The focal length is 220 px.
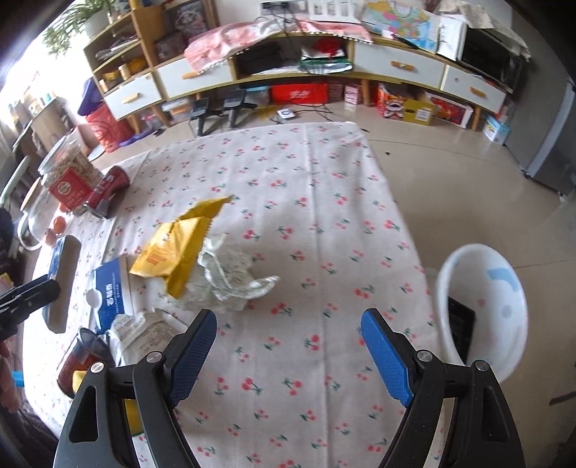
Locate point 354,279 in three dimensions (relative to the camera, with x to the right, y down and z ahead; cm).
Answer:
(6.2, 2.5, 20.5)

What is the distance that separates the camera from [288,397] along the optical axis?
161mm

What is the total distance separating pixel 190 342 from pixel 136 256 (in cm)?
22.7

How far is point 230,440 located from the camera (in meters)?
0.14

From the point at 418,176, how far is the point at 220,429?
2.886ft

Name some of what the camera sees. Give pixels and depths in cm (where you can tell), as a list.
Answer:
- blue-and-white carton (110, 292): 19.8 cm
- white bin (482, 306)
- yellow wrapper (173, 252): 17.8 cm
- cherry-print tablecloth (306, 202): 24.9 cm

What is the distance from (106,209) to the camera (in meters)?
0.26

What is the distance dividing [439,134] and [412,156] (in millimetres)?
362

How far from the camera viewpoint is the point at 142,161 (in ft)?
1.07

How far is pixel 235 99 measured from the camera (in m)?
0.84

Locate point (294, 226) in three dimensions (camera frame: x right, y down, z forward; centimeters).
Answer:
(0.6, -2.8, 23.6)

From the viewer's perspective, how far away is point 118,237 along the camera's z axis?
0.25 m

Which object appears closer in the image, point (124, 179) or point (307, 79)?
point (124, 179)

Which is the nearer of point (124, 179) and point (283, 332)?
point (283, 332)

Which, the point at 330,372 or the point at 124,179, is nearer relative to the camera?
the point at 330,372

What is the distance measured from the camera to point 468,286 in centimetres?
27.9

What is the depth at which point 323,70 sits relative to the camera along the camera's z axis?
28.14 inches

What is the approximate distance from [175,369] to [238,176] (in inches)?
10.28
